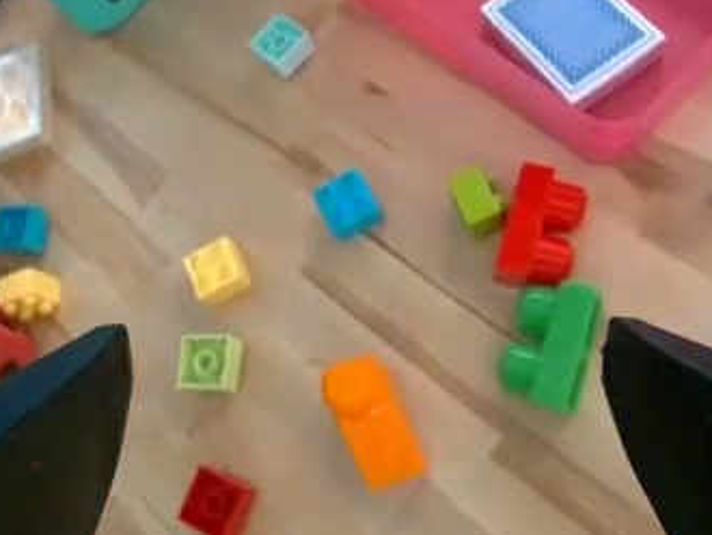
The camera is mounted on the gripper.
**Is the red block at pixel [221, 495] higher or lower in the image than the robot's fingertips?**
Lower

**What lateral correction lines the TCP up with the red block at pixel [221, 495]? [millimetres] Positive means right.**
-64

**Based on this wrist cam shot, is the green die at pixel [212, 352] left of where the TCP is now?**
Yes

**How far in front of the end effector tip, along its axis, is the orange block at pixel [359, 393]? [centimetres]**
20.6

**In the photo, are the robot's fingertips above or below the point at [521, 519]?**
Above

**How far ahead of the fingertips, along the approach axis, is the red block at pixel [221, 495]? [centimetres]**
21.8

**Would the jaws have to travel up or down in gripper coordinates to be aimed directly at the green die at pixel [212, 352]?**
down

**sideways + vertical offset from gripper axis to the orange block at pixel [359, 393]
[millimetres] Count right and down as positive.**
10, 138

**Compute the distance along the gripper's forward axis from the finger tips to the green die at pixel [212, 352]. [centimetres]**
27.5

